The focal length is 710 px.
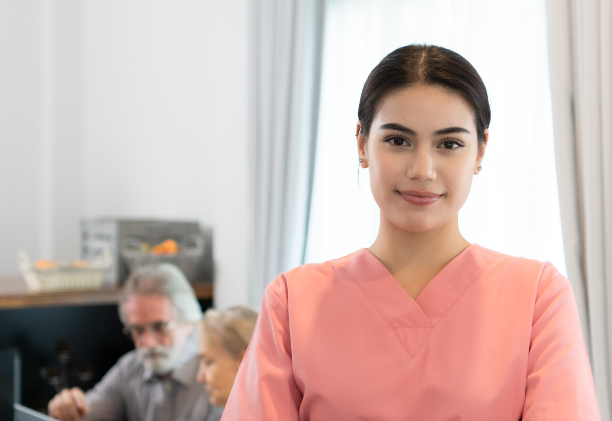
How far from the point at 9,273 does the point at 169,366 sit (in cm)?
194

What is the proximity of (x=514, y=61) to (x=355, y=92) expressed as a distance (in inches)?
23.9

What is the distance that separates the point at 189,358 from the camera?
214 cm

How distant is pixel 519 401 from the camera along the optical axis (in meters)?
0.92

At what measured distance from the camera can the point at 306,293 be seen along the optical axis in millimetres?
1021

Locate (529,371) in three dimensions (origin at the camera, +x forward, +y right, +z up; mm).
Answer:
(930, 297, -214)

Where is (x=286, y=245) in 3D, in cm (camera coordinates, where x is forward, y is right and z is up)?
(257, -7, -13)

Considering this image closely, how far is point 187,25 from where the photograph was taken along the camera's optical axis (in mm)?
3274

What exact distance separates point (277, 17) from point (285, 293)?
1.80m

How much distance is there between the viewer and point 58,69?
12.4 ft

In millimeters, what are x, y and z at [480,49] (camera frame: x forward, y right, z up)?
(2021, 493, 453)

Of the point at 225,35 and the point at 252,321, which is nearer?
the point at 252,321

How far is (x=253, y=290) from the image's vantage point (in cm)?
269

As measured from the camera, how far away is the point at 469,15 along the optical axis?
2.06 m

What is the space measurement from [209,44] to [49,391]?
5.25 ft

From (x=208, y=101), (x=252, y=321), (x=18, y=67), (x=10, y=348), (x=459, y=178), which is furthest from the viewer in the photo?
(x=18, y=67)

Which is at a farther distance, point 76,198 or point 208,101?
point 76,198

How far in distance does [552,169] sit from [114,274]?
180cm

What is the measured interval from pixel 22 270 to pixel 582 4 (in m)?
2.48

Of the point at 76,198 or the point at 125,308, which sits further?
the point at 76,198

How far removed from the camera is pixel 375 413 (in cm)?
91

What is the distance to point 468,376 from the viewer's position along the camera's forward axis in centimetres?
91

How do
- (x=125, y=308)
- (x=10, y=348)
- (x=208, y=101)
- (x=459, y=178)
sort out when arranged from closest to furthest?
(x=459, y=178) → (x=125, y=308) → (x=10, y=348) → (x=208, y=101)
